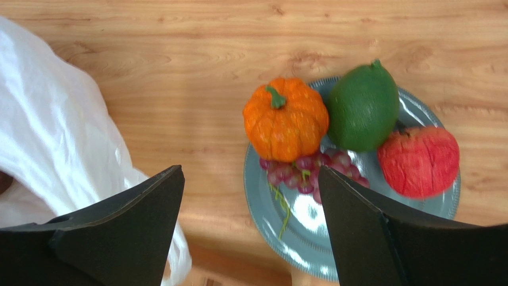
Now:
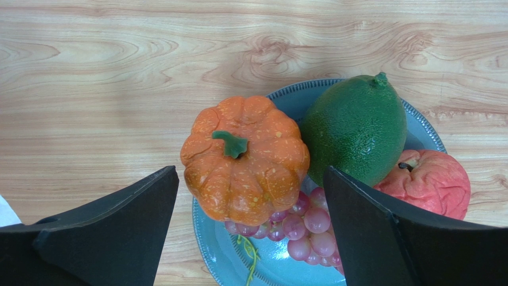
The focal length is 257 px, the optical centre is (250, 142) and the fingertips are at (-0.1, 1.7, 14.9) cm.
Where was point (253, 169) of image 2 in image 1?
[289, 114]
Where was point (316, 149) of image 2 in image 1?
[333, 112]
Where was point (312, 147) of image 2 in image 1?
[331, 111]
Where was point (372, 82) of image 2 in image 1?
[370, 66]
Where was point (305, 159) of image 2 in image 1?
[324, 114]
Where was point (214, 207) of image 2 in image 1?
[262, 138]
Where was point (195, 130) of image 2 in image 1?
[253, 95]
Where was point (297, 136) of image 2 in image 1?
[319, 99]
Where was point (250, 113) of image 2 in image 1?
[288, 85]
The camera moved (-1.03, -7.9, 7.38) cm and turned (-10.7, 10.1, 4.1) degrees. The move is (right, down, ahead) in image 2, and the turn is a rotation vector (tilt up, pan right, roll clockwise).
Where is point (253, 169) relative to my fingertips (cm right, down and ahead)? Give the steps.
Same point in image 1: (289, 114)
Lens distortion: small
With the camera's turn undone = (289, 114) rotated by (10.7, -10.1, -4.1) degrees = (240, 63)
Disparity in y = 63 - 169 = -106 px
Pixels from centre = 63 - 142 = -79 px
Depth = (focal length * move down - pixels from centre * move ahead) / disparity = (257 * (-7.9) - (-79) * 7.38) / (-106) = (-2030.3 - (-583.02)) / (-106) = -1447.28 / (-106) = 13.7 cm
Right of the camera = (x - centre x) * depth / focal length = (253 - 250) * 13.7 / 257 = 0.2 cm
Down from the camera = (y - centre y) * depth / focal length = (169 - 142) * 13.7 / 257 = 1.4 cm
Offset = (right, down, depth) - fingertips = (0.2, 1.4, 13.7) - (-0.1, 1.7, 14.9) = (0.3, -0.3, -1.2) cm
Would the fingertips close on that exact spot? maybe
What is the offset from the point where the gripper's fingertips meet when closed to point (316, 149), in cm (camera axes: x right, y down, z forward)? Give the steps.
Same point in image 1: (333, 112)
Lens distortion: small
With the camera's turn undone = (333, 112) rotated by (10.7, -10.1, -4.1) degrees = (283, 59)
Disparity in y = 59 - 149 = -90 px
Pixels from centre = 59 - 142 = -83 px
Depth = (focal length * move down - pixels from centre * move ahead) / disparity = (257 * (-7.9) - (-83) * 7.38) / (-90) = (-2030.3 - (-612.54)) / (-90) = -1417.76 / (-90) = 15.8 cm
Right of the camera = (x - centre x) * depth / focal length = (316 - 250) * 15.8 / 257 = 4.1 cm
Down from the camera = (y - centre y) * depth / focal length = (149 - 142) * 15.8 / 257 = 0.4 cm
Offset = (right, down, depth) - fingertips = (4.1, 0.4, 15.8) - (-0.1, 1.7, 14.9) = (4.2, -1.3, 0.9) cm
Would the fingertips close on that exact spot? no
